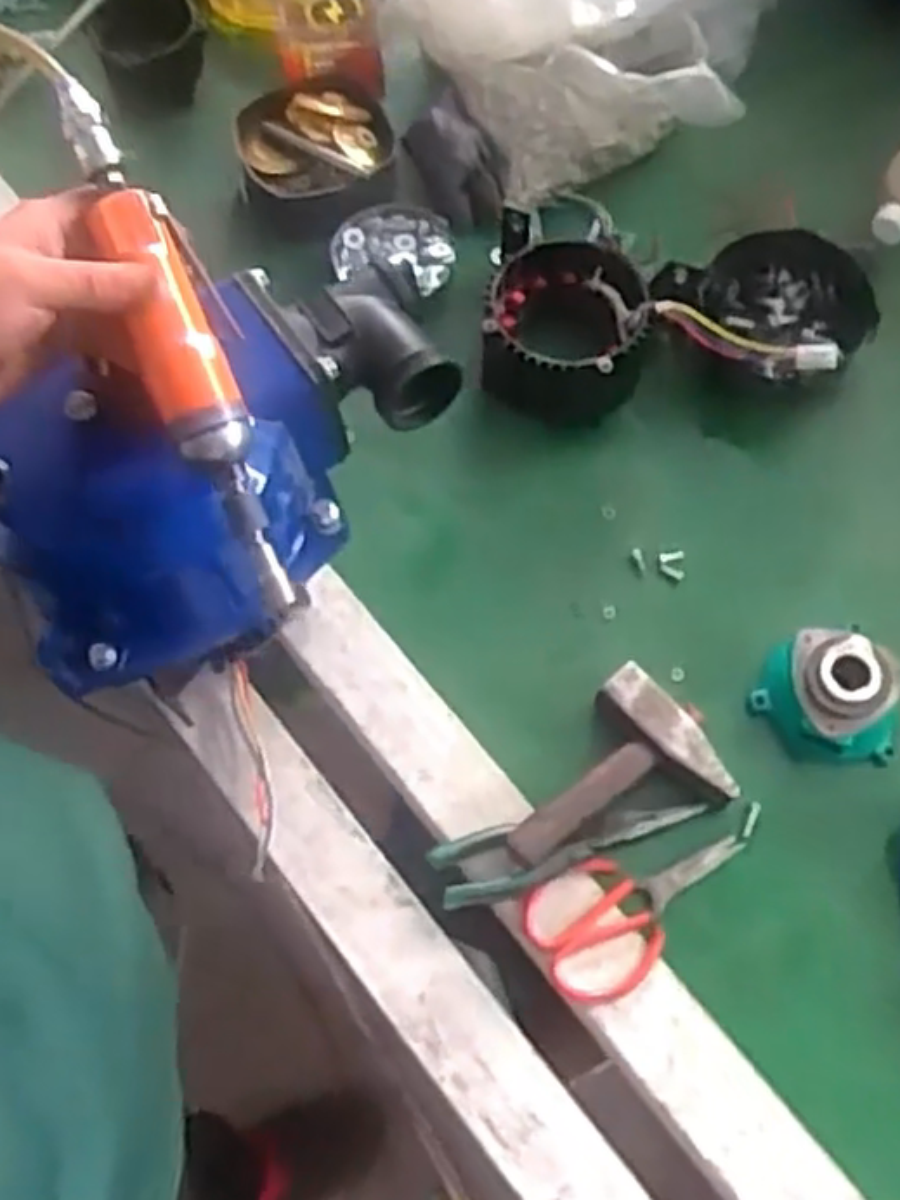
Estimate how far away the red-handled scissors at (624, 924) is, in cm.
78.2
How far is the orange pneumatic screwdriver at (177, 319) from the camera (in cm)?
58.8
